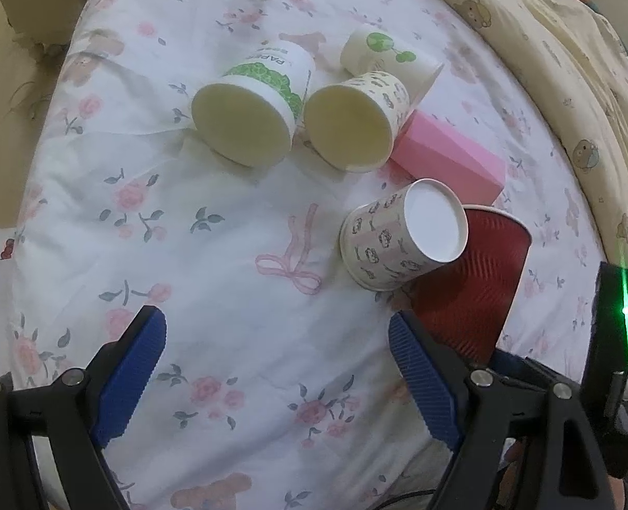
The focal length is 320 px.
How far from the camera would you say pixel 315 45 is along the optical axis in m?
0.27

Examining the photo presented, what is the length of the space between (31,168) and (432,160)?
1.028 ft

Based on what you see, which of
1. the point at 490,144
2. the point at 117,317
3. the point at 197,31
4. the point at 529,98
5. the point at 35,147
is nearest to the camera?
the point at 117,317

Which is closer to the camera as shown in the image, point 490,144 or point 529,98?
point 490,144

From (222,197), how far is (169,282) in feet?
0.23

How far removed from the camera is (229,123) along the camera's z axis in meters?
0.19

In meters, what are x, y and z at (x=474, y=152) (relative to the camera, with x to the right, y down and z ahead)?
(0.139, -0.083, 0.238)

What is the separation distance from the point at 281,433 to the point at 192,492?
0.241ft

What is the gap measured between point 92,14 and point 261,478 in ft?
1.36

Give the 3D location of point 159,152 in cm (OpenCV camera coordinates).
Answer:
(-10.6, -7.0, 19.4)

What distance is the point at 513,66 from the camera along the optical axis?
37.8 centimetres

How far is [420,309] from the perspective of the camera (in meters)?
0.23

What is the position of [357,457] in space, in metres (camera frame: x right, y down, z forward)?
(0.035, 0.147, 0.198)

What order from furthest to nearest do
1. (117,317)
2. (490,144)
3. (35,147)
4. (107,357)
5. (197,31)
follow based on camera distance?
(35,147) > (490,144) > (197,31) > (117,317) > (107,357)

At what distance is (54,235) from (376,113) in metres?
0.22

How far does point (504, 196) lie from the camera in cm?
32.4

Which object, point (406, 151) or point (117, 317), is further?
point (406, 151)

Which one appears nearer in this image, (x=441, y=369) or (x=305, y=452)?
(x=441, y=369)

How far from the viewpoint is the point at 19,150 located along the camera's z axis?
0.53 meters

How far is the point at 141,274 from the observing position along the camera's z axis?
0.17m

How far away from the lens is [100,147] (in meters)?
0.17

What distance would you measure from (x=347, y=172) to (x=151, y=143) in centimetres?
15.2

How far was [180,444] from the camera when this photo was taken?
6.20 inches
